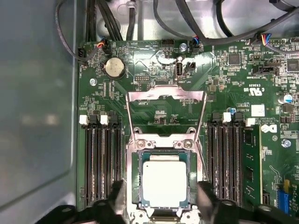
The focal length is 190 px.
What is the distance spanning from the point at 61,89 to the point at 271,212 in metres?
0.175

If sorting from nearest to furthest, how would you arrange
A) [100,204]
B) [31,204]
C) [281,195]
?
1. [100,204]
2. [31,204]
3. [281,195]

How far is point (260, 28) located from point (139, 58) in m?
0.122

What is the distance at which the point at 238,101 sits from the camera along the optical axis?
0.186 metres

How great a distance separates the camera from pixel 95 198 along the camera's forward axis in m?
0.187

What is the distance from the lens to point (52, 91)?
0.152 m

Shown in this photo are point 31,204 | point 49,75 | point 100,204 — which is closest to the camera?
point 100,204

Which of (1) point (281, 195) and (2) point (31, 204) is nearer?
(2) point (31, 204)

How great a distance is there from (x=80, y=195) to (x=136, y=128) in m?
0.091

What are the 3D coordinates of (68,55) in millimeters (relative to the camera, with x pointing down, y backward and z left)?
(-58, -179, 79)

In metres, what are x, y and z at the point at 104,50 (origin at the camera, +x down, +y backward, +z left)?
(-0.065, -0.185, 0.045)

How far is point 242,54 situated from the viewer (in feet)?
0.617

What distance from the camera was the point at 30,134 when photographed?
0.126 metres

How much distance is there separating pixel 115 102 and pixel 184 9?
0.349ft

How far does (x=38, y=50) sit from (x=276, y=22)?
0.683ft

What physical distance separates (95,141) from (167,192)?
87 millimetres

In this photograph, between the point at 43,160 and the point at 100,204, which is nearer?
the point at 100,204

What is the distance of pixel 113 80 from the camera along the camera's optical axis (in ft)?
0.636

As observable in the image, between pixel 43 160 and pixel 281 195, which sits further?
pixel 281 195

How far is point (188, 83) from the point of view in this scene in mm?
190

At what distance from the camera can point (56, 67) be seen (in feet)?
0.519

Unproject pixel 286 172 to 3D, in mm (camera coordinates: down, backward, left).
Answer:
(58, -180, -135)

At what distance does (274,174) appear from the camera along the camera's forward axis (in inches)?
7.12
